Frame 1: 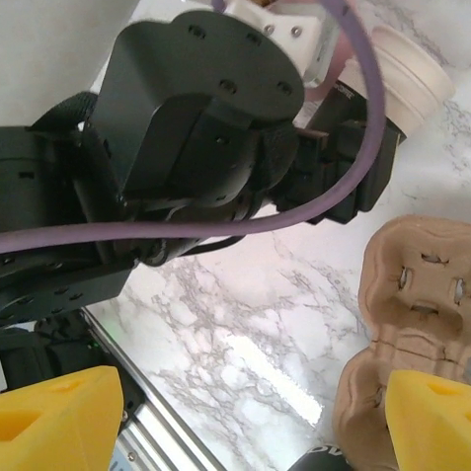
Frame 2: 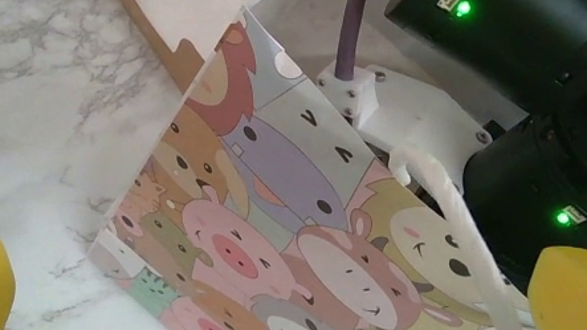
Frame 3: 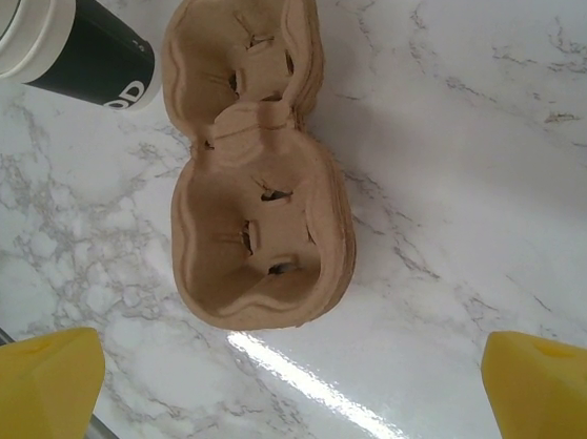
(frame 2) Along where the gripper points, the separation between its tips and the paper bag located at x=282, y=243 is 3.7 in.
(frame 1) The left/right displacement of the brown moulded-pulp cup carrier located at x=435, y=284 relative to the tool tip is 6.2 in to the right.
